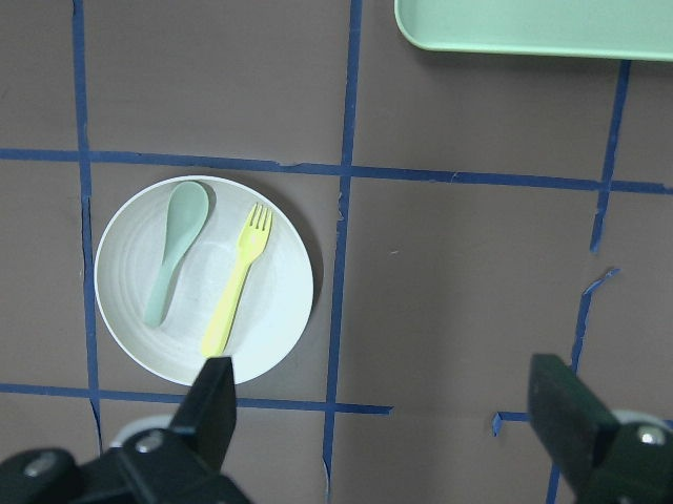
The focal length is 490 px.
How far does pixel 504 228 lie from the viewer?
46.1cm

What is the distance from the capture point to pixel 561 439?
0.123 metres

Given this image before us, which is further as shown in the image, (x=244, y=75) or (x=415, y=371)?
(x=415, y=371)

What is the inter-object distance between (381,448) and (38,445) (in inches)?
13.99

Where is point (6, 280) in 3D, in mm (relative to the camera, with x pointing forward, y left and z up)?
(472, 326, -30)

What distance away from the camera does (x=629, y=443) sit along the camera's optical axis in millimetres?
98

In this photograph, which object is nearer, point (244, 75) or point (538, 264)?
point (244, 75)

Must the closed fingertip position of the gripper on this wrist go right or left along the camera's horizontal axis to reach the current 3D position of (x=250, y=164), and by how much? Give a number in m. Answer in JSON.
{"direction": "left", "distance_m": 0.098}

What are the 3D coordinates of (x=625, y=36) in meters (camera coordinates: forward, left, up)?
(0.426, -0.244, 0.187)

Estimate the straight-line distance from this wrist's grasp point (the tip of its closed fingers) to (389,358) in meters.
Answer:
0.336

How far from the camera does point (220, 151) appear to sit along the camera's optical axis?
0.448 meters

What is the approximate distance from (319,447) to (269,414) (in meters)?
0.062

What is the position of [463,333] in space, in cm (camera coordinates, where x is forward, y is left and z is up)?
(48.1, -11.5, -8.1)

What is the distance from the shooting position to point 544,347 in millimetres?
484

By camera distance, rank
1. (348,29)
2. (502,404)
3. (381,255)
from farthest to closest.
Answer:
(502,404) > (381,255) > (348,29)

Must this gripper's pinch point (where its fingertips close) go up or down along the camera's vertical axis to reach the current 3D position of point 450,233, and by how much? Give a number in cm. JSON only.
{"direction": "up", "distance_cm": 5.4}

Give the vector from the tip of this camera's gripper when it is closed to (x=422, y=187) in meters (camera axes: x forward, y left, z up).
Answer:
(0.294, -0.059, 0.097)

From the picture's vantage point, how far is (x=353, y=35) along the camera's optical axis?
16.80 inches

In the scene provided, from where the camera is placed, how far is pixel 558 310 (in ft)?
1.563

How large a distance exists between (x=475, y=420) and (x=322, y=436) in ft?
0.516

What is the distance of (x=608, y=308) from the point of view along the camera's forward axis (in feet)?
1.562

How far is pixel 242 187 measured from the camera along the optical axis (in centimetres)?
43.7

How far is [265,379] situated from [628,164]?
15.76 inches

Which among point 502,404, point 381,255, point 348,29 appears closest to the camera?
point 348,29

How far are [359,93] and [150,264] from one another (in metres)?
0.250

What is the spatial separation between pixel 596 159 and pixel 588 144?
1.6 centimetres

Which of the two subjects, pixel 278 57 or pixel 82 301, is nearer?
pixel 278 57
